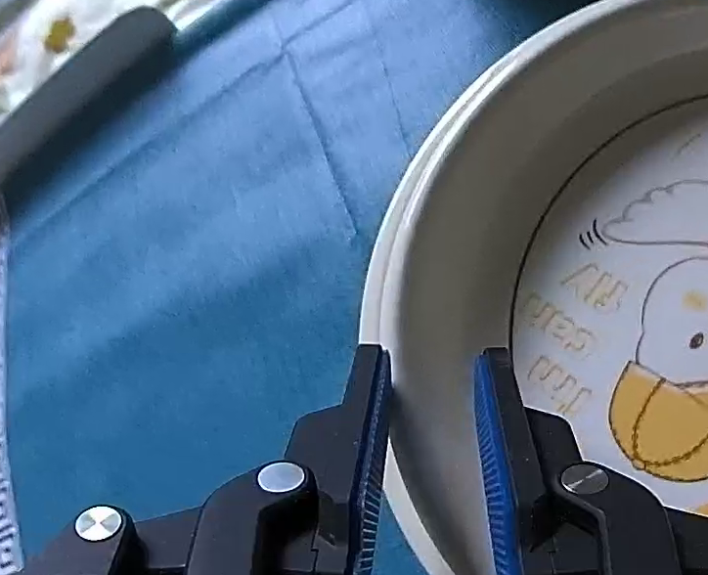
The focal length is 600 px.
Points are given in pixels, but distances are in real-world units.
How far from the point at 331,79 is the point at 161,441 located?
174 mm

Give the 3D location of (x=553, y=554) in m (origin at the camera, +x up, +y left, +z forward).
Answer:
(-0.035, -0.024, 0.069)

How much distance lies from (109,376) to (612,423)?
217 mm

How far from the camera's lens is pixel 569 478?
0.076 meters

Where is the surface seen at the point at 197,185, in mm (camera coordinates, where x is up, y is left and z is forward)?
(47, 76, 281)

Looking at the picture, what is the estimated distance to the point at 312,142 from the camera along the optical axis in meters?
0.254

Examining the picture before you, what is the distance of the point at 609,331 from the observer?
14.0 centimetres

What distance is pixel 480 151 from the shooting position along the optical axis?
0.482 ft

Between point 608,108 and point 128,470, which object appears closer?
point 608,108

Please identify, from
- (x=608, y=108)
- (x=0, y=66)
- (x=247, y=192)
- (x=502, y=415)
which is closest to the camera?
(x=502, y=415)

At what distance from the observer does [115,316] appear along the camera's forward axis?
274 mm

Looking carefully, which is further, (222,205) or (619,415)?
(222,205)

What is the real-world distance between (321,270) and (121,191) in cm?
15.2

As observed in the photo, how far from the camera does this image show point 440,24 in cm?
24.6

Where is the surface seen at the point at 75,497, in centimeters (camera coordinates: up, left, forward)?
(-9.8, 12.9, 24.5)

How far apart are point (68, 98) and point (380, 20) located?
0.223m

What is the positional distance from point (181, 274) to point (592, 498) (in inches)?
8.69

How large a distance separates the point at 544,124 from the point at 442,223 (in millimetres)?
41

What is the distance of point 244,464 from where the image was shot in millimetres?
209

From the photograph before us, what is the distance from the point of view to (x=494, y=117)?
0.477 feet

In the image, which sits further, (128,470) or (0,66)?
(0,66)

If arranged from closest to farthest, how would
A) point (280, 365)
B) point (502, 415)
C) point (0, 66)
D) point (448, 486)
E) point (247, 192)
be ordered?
1. point (502, 415)
2. point (448, 486)
3. point (280, 365)
4. point (247, 192)
5. point (0, 66)

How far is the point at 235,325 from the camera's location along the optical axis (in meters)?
0.235
